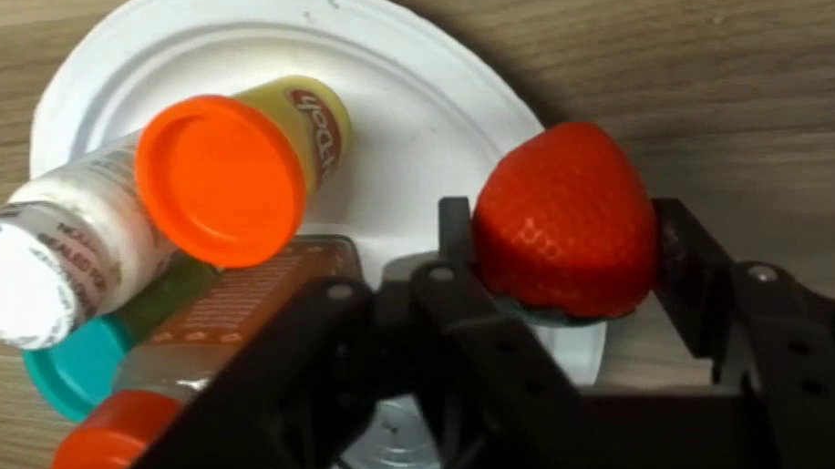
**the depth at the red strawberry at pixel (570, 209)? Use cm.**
14.7 centimeters

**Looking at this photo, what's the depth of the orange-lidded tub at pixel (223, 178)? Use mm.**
191 millimeters

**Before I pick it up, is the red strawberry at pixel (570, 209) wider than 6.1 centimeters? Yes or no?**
no

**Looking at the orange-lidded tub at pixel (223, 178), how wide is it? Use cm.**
6.1 centimeters

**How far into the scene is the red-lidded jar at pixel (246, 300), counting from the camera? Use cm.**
20.6 centimeters

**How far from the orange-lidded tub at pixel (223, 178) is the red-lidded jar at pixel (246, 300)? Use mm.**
42 millimeters

